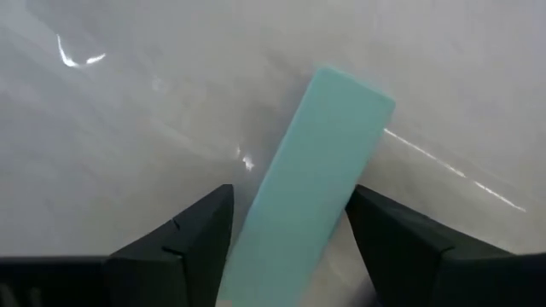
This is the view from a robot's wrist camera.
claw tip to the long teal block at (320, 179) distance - 22 millimetres
